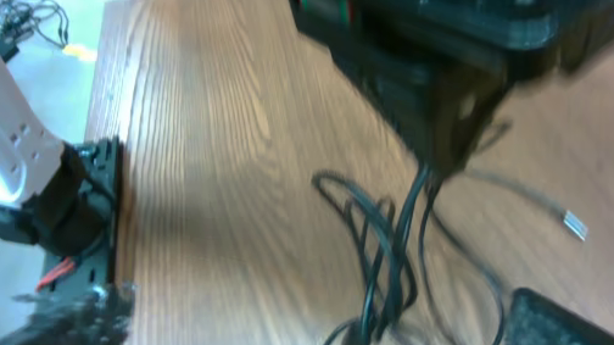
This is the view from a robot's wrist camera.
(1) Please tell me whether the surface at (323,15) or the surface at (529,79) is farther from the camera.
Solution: the surface at (323,15)
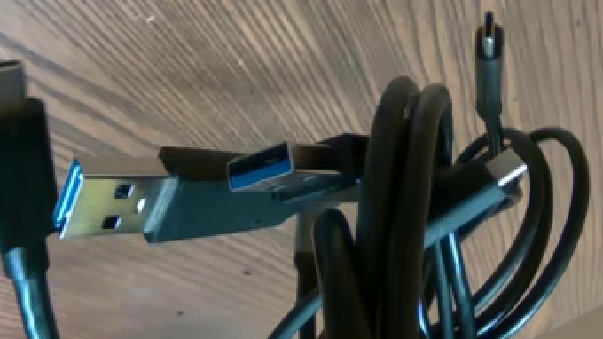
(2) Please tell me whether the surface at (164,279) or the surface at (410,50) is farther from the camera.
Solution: the surface at (164,279)
